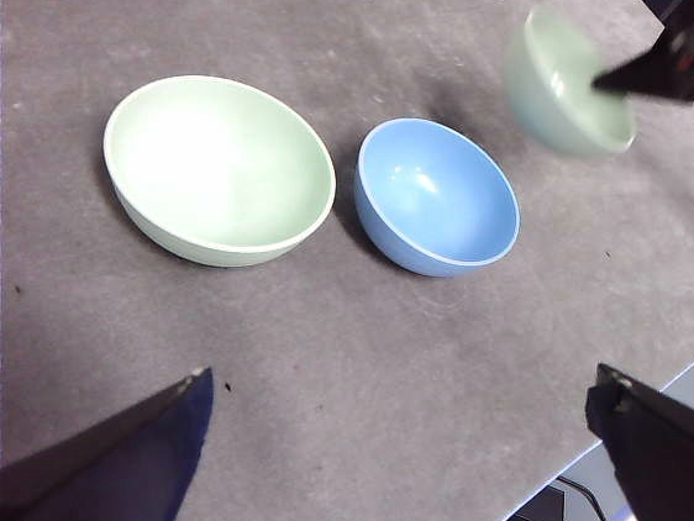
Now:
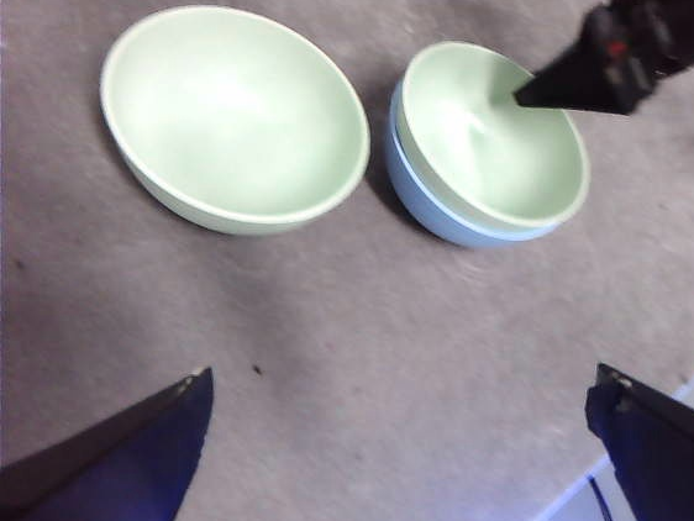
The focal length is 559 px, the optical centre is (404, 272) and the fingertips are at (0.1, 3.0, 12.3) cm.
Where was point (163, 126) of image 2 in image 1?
[154, 173]
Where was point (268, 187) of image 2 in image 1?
[246, 226]
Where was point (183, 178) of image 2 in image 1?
[169, 216]
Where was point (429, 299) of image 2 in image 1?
[389, 328]
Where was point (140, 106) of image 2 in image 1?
[135, 156]
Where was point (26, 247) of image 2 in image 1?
[25, 275]
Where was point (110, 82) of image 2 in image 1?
[110, 134]
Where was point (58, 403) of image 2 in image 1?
[45, 411]
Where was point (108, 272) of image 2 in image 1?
[97, 297]
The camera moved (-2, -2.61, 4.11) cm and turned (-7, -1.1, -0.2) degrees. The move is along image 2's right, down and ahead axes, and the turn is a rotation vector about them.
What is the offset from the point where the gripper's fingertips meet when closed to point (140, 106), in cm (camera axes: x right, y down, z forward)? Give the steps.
In image 1: (135, 156)
Lens distortion: small
With the camera's turn undone = (135, 156) rotated by (7, 1.1, 0.2) degrees = (140, 83)
Shift in y = 83 − 106 = -23 px
Pixels from centre = 83 − 272 = -189 px
Depth = (focal length × move down − pixels from centre × move ahead) ÷ shift = (559 × (-2.61) − (-189) × 4.11) ÷ (-23) = (-1458.99 − (-776.79)) ÷ (-23) = -682.2 ÷ (-23) = 29.7 cm
Right of the camera = (x − centre x) × depth ÷ focal length = (140 − 404) × 29.7 ÷ 559 = -14.0 cm
Down from the camera = (y − centre y) × depth ÷ focal length = (106 − 272) × 29.7 ÷ 559 = -8.8 cm
From the fingertips = (right, down, depth) − fingertips = (-14.0, -8.8, 29.7) − (0.1, 3.0, 12.3) = (-14.1, -11.8, 17.4) cm
Would closing now pinch that exact spot? no
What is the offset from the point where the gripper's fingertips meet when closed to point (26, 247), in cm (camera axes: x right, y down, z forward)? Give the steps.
In image 1: (25, 275)
Lens distortion: small
With the camera's turn undone = (25, 275) rotated by (7, 1.1, 0.2) degrees = (38, 206)
Shift in y = 206 − 247 = -41 px
Pixels from centre = 206 − 272 = -66 px
Depth = (focal length × move down − pixels from centre × move ahead) ÷ shift = (559 × (-2.61) − (-66) × 4.11) ÷ (-41) = (-1458.99 − (-271.26)) ÷ (-41) = -1187.73 ÷ (-41) = 29.0 cm
Right of the camera = (x − centre x) × depth ÷ focal length = (26 − 404) × 29.0 ÷ 559 = -19.6 cm
Down from the camera = (y − centre y) × depth ÷ focal length = (247 − 272) × 29.0 ÷ 559 = -1.3 cm
From the fingertips = (right, down, depth) − fingertips = (-19.6, -1.3, 29.0) − (0.1, 3.0, 12.3) = (-19.7, -4.3, 16.7) cm
Would closing now pinch that exact spot? no
